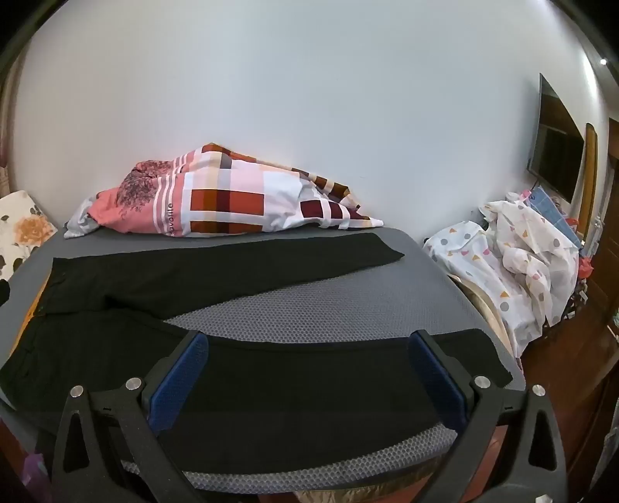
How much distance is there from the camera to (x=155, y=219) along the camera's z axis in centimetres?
47.0

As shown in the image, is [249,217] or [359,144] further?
[359,144]

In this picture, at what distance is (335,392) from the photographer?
9.91 inches

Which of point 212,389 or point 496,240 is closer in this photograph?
point 212,389

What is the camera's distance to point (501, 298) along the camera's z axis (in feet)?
1.745

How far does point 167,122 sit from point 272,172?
1.197 feet

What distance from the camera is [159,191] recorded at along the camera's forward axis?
0.476m

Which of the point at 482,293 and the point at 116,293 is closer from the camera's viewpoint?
the point at 116,293

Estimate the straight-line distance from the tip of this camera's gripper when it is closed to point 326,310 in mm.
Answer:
255

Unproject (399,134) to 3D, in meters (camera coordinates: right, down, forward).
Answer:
(0.301, -0.419, 0.661)

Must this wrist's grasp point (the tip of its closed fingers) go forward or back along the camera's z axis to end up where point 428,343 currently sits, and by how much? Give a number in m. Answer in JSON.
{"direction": "back", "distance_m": 0.039}

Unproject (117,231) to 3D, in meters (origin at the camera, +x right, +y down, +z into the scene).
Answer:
(-0.542, -0.087, 0.509)

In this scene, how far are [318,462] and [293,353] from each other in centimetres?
14.8

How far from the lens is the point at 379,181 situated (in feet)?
2.424

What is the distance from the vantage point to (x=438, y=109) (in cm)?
62.1

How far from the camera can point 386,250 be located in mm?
575

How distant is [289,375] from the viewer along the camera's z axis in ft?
0.876

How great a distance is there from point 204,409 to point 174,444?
5.7 centimetres

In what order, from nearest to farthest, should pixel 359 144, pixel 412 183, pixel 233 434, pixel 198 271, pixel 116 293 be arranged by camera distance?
1. pixel 233 434
2. pixel 116 293
3. pixel 198 271
4. pixel 359 144
5. pixel 412 183

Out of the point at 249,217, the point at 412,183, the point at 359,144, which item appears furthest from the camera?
the point at 412,183

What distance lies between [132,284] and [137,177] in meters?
0.342

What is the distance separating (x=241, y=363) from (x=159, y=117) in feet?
2.264

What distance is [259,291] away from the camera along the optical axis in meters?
0.394

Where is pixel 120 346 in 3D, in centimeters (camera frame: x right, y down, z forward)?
(-25.9, 11.7, 23.7)

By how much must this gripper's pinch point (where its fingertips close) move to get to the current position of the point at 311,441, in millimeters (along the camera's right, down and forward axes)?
(2, 149, 66)

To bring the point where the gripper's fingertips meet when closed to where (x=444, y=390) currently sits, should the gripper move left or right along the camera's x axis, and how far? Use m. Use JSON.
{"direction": "right", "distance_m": 0.050}
